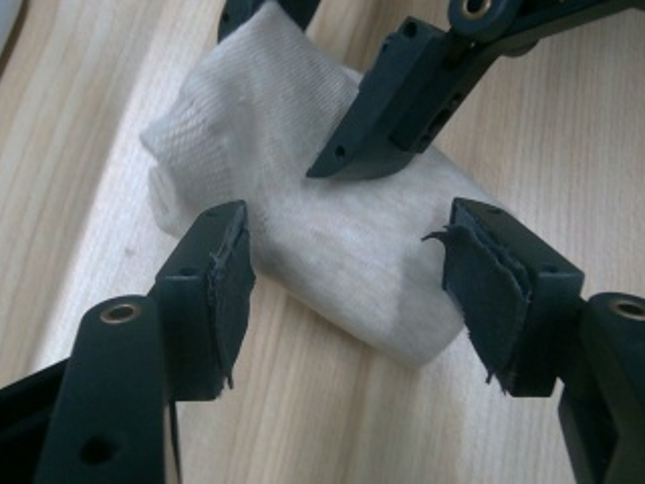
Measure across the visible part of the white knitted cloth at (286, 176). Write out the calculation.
True size ≈ 8.0 cm
Opposite edges: (184, 84), (458, 331)
Apparent size = √((458 - 184)² + (331 - 84)²) = 369 px
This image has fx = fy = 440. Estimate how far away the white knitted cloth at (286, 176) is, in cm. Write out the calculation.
Distance from the camera = focal length × true size / apparent size = 440 × 8.0 / 369 = 9.5 cm
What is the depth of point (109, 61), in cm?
14.7
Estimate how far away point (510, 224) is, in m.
0.083
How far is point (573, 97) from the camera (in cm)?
14.2
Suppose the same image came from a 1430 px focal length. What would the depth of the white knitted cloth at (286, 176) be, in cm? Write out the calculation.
Distance from the camera = focal length × true size / apparent size = 1430 × 8.0 / 369 = 31.0 cm
